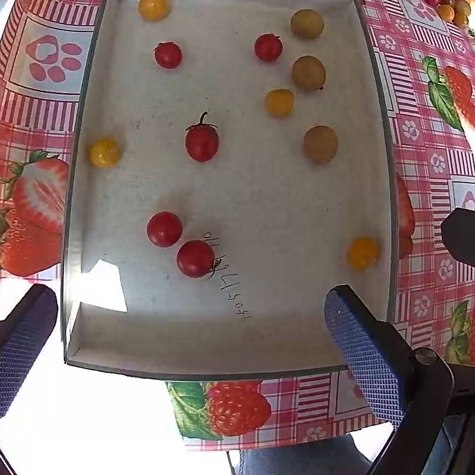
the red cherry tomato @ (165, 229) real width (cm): 2
